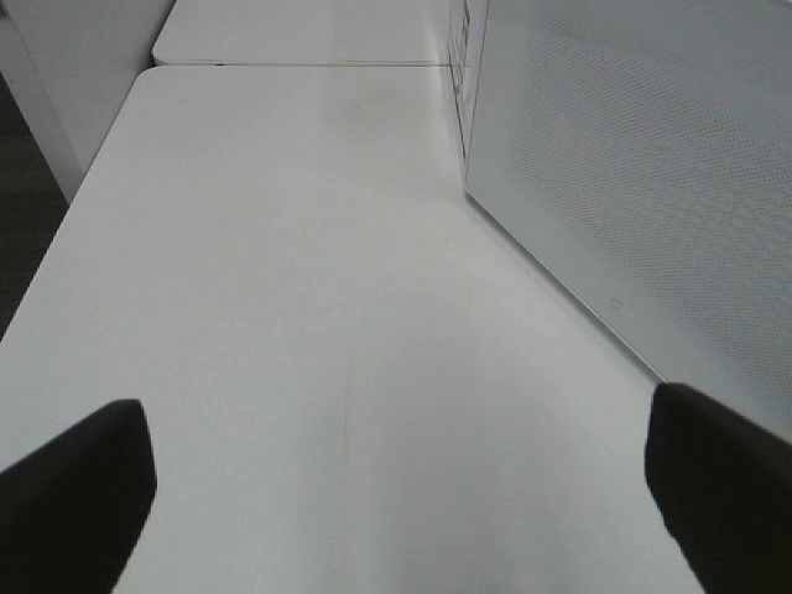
(1) Robot self-check: advance 0.3m in gripper direction; still short of the microwave @ (625, 124)? Reply YES or NO.
Solution: NO.
(2) Give me the in-plane correction for aiming the gripper at the microwave @ (625, 124).
Solution: Right by 0.137m, then up by 0.025m.
